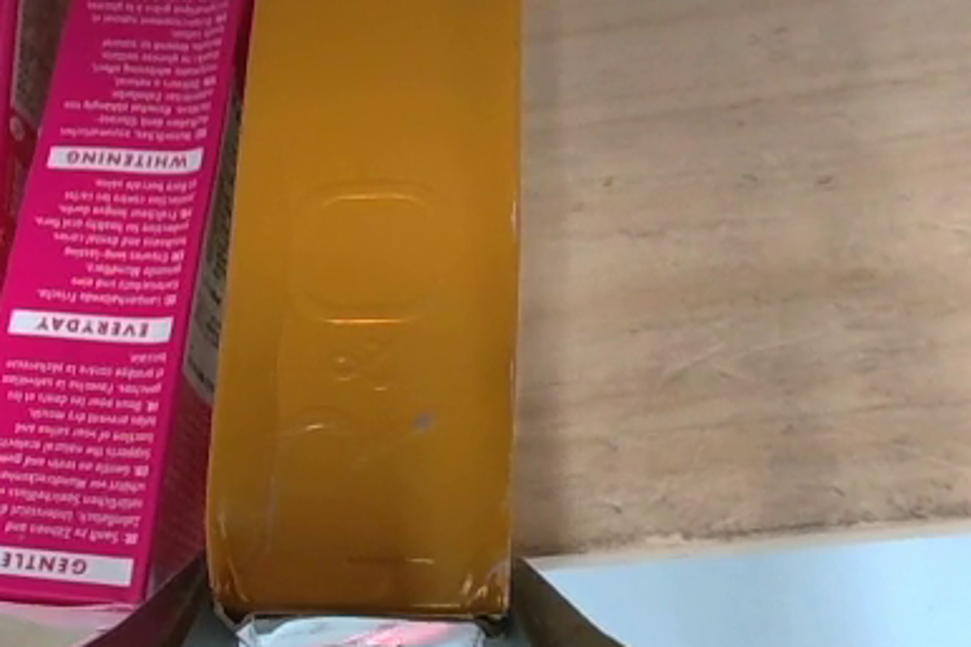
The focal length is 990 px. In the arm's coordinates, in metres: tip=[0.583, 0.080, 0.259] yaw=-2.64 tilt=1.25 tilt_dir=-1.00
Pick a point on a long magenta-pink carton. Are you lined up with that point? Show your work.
Long magenta-pink carton: at (86, 454)
Going straight down, the gripper lands at: (360, 570)
Offset right in the picture ~ -0.038 m
Offset up in the picture ~ 0.015 m
Picture right, in the arm's axes = (cos(yaw), sin(yaw)) = (cos(-2.64), sin(-2.64)) = (-0.877, -0.481)
Picture up, in the arm's axes = (-sin(yaw), cos(yaw)) = (0.481, -0.877)
Move = offset right * picture right + offset up * picture up = -0.038 * (-0.877, -0.481) + 0.015 * (0.481, -0.877) = (0.041, 0.005) m
New position = tip + move = (0.583, 0.080) + (0.041, 0.005) = (0.624, 0.085) m
Distance to move = sqrt(0.041**2 + 0.005**2) = 0.041 m
Lined up (within 0.02 m)? 0.041 >= 0.02, so no
